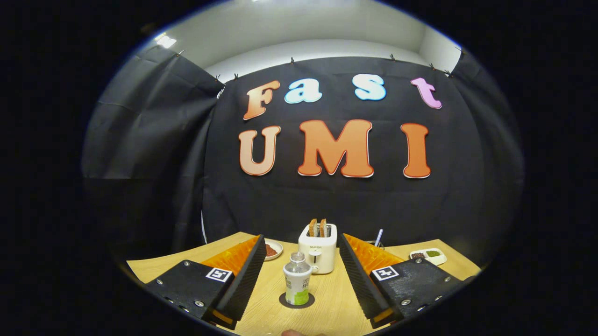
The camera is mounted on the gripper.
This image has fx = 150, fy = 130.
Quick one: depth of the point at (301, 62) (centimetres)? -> 84.3
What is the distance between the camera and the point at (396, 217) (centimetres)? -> 54.2
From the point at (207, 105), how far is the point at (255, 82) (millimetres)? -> 480
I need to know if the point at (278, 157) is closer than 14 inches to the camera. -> No
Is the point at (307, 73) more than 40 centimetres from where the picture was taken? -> Yes
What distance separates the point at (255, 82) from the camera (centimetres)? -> 96.2
